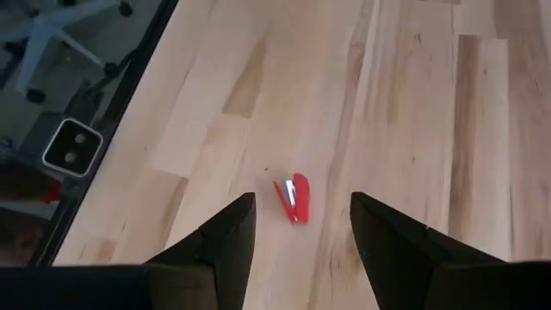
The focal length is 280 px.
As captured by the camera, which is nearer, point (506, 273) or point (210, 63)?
point (506, 273)

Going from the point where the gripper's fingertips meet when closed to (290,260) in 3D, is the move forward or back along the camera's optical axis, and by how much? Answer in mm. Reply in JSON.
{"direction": "forward", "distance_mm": 117}

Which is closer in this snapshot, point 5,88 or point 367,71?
point 367,71

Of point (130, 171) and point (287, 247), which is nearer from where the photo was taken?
point (287, 247)

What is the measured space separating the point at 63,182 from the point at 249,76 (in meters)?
0.207

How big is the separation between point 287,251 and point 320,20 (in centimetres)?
24.5

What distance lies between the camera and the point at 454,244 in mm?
65

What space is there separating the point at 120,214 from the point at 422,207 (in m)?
0.267

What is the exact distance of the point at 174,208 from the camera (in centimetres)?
25.2

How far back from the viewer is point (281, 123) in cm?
27.0

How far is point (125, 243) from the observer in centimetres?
24.6

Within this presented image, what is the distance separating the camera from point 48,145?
23.6cm

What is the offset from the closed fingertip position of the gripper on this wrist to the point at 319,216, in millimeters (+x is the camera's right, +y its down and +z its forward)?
(24, 34, 126)

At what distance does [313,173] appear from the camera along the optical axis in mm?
249

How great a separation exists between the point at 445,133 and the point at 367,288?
0.150 metres

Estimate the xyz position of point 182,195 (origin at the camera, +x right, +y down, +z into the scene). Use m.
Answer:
(-0.089, 0.038, 0.256)

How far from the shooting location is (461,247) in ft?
0.208

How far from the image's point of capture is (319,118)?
266mm

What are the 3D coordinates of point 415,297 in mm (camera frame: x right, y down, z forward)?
(32, 33, 65)

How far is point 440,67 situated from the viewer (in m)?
0.271

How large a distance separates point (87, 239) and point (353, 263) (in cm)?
23.7

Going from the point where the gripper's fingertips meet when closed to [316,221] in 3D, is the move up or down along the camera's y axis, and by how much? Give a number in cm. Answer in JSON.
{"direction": "down", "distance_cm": 3.8}

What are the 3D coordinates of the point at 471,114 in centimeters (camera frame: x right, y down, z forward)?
(17.5, -3.6, 25.0)

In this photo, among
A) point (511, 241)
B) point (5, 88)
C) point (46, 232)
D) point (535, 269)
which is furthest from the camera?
point (5, 88)

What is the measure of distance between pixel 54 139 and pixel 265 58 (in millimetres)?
211

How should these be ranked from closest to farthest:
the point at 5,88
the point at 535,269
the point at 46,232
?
the point at 535,269 < the point at 46,232 < the point at 5,88

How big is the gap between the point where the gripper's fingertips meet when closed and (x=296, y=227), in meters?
0.133
